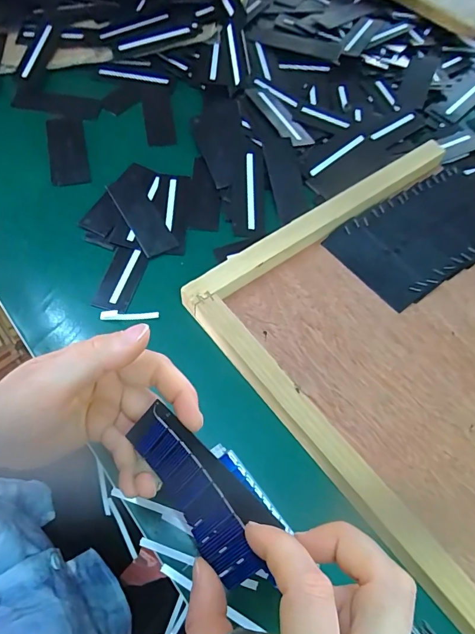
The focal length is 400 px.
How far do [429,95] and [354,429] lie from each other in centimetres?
42.0

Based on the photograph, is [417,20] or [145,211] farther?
[417,20]

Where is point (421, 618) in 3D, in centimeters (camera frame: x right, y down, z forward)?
(11.3, 18.6, 22.6)

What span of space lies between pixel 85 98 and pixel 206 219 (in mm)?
218

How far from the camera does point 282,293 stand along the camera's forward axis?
0.35 meters

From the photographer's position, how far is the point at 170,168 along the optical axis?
1.398 ft

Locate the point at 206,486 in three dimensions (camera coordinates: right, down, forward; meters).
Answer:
(-0.015, 0.082, 0.182)

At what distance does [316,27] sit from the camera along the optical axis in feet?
1.89

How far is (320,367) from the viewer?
31.8 cm

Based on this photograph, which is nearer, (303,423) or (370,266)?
(303,423)

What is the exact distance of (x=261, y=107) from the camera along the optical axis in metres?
0.47

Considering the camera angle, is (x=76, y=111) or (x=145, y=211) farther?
(x=76, y=111)

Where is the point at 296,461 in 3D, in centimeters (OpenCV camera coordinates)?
(4.2, 10.6, 28.0)

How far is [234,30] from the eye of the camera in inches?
19.91

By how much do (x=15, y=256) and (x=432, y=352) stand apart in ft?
1.21

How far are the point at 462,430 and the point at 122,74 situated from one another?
1.665ft

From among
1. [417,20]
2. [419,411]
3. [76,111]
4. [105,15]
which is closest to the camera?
[419,411]

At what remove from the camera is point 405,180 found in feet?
1.38

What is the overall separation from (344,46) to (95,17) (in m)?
0.30

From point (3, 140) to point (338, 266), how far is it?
1.184ft

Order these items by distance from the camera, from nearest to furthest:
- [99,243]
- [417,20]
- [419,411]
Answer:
[419,411] < [99,243] < [417,20]

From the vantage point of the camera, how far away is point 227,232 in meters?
0.39

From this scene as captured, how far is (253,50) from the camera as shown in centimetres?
54.6
